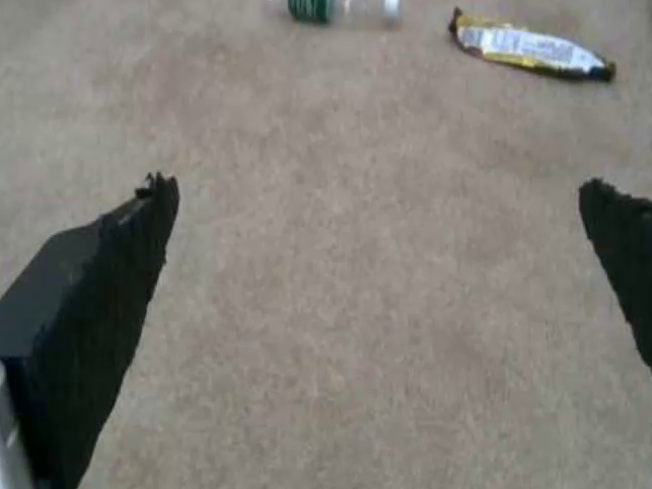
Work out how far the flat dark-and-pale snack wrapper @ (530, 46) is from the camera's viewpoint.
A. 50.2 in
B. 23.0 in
B. 23.0 in

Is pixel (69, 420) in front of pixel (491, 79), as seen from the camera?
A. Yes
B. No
A. Yes

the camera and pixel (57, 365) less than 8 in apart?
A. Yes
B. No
A. Yes

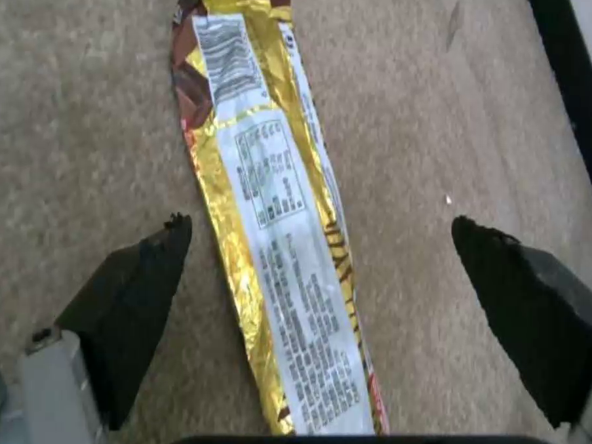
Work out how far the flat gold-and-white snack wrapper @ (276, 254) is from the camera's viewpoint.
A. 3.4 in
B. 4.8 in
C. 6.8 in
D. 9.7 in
B. 4.8 in

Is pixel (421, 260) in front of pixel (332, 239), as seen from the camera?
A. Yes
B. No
B. No

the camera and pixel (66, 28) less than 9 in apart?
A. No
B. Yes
B. Yes

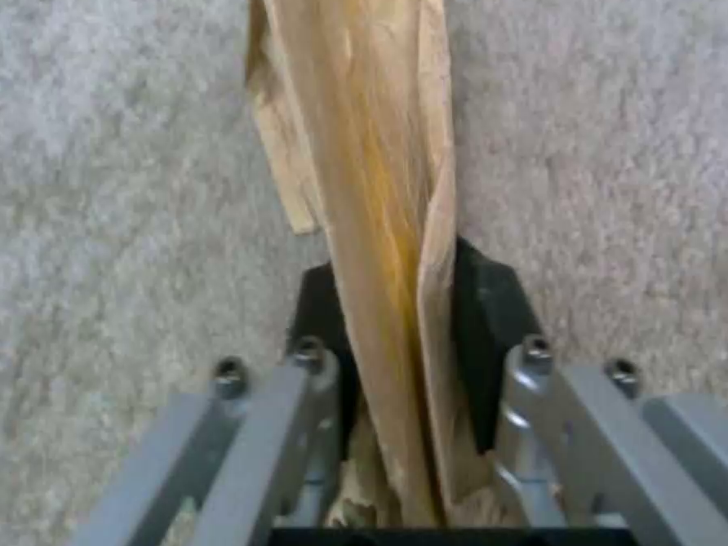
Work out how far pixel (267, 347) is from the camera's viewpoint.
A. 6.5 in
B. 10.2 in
A. 6.5 in

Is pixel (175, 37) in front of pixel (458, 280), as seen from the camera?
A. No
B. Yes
A. No

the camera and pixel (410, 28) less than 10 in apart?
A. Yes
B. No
A. Yes

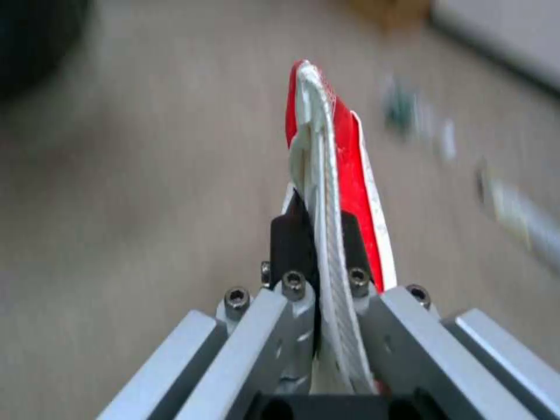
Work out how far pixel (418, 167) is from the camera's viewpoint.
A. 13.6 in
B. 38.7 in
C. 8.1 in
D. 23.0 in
D. 23.0 in

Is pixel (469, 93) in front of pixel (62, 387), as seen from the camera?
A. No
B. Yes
A. No

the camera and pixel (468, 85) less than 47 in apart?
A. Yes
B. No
A. Yes

